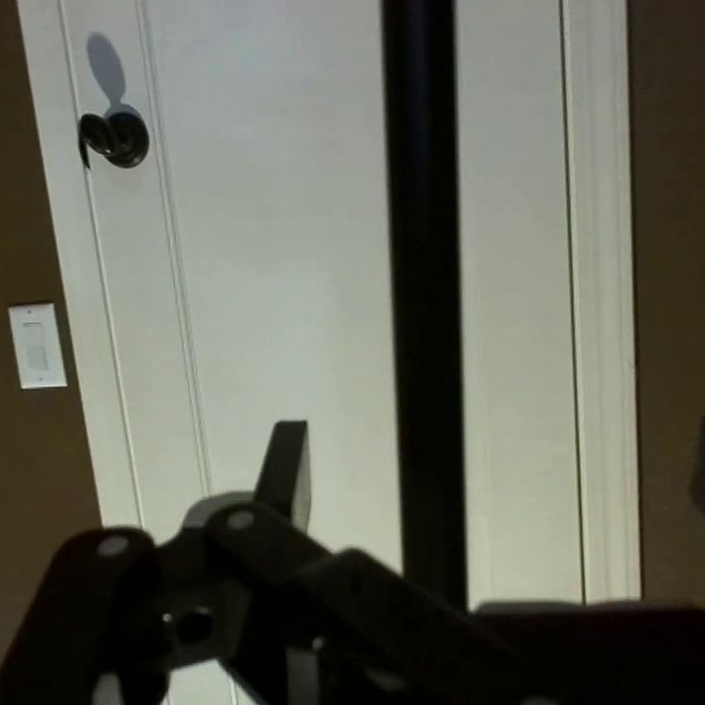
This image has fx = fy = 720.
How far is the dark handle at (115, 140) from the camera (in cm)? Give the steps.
Actual span ≈ 8.3 cm
Edge pixels: (79, 140), (149, 140)
Span in pixels = 149 − 79 = 70 px
Depth = focal length × actual span / span in pixels = 720 × 8.3 / 70 = 85.4 cm
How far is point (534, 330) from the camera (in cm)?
80.2
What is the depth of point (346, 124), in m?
0.827
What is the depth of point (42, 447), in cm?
102.9
